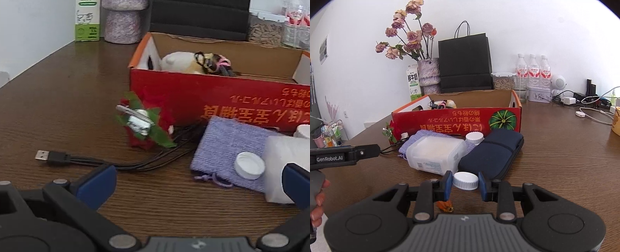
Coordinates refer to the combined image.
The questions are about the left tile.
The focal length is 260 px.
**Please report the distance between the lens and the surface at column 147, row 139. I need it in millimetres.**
271 millimetres

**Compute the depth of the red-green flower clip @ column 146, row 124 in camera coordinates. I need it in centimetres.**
26.0 centimetres

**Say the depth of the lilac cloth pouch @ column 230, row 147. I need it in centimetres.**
26.2 centimetres

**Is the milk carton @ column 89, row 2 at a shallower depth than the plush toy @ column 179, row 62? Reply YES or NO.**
NO

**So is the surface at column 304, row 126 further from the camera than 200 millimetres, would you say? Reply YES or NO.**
YES

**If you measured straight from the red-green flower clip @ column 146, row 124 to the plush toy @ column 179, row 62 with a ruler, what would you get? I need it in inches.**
7.8 inches

